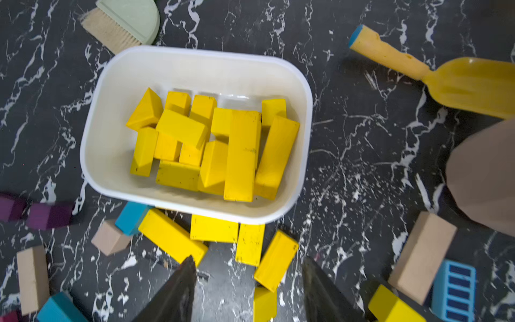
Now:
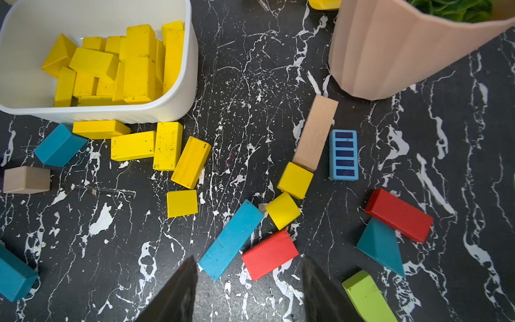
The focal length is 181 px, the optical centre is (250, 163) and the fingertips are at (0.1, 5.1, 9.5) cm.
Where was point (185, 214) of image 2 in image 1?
[266, 320]
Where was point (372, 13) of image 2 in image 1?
out of view
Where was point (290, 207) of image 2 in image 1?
out of view
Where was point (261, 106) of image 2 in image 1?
[358, 206]
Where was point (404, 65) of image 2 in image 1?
out of view
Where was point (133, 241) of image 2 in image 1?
out of view
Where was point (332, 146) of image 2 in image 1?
[443, 281]
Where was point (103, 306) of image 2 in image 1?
out of view
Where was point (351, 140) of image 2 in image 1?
[468, 279]
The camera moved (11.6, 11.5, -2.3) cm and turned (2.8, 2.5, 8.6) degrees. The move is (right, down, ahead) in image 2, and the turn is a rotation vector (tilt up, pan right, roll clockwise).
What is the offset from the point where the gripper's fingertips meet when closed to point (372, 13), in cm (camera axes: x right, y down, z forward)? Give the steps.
Match in image 1: out of view, so can't triangulate
Estimated depth ≈ 14.5 cm
Right of the camera ≈ 9.9 cm
Down from the camera ≈ -11.2 cm
Offset = (right, down, depth) - fingertips = (9.9, -11.2, 14.5) - (0.1, 5.1, 9.5) = (9.8, -16.3, 5.0) cm
Would closing now pinch that exact spot? no
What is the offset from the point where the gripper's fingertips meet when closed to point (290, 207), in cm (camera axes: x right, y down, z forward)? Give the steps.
Match in image 1: out of view, so can't triangulate
Estimated depth ≈ 20.0 cm
Right of the camera ≈ 4.5 cm
Down from the camera ≈ 4.5 cm
Offset = (right, down, depth) - fingertips = (4.5, 4.5, 20.0) - (0.1, 5.1, 9.5) = (4.4, -0.6, 10.5) cm
Would closing now pinch that exact spot? no
